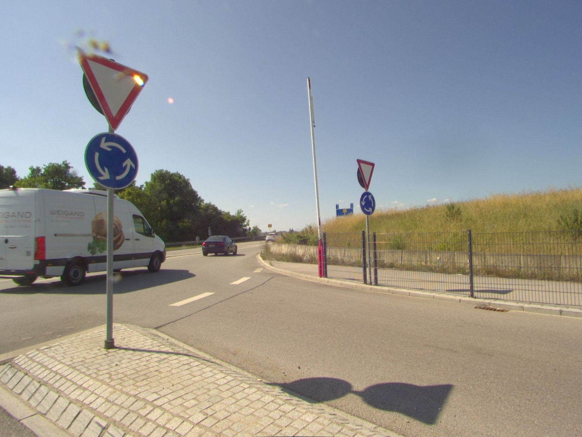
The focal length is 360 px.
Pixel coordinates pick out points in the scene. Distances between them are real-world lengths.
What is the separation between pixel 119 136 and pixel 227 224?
64120 millimetres

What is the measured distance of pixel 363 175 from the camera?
894cm

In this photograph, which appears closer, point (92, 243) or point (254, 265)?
point (92, 243)

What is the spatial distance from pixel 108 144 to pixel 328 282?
7147 millimetres

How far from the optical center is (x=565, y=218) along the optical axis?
13611mm

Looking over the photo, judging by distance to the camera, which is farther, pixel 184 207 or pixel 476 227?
pixel 184 207

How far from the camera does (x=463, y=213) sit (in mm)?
20996

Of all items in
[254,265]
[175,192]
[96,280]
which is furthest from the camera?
[175,192]

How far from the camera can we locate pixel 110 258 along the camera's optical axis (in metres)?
11.4

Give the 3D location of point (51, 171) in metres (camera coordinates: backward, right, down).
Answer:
(-58.27, -38.72, -7.26)

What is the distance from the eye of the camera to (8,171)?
57605 millimetres

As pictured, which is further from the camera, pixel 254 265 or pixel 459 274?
pixel 254 265

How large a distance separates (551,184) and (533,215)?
8144mm

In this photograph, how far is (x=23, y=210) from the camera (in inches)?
353

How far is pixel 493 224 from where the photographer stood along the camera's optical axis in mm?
17581

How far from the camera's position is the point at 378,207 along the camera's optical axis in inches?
359

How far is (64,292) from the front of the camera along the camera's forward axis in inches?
348

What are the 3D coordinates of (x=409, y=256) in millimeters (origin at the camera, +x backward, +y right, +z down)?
(-13671, 4551, 1425)

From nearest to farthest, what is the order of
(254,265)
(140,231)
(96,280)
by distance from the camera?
(96,280), (140,231), (254,265)

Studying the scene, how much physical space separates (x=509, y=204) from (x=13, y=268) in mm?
22061

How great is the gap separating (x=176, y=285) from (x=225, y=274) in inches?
107

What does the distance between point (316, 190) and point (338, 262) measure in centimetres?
618

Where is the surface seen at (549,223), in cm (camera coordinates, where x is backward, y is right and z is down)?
(-1535, 1117, 22)
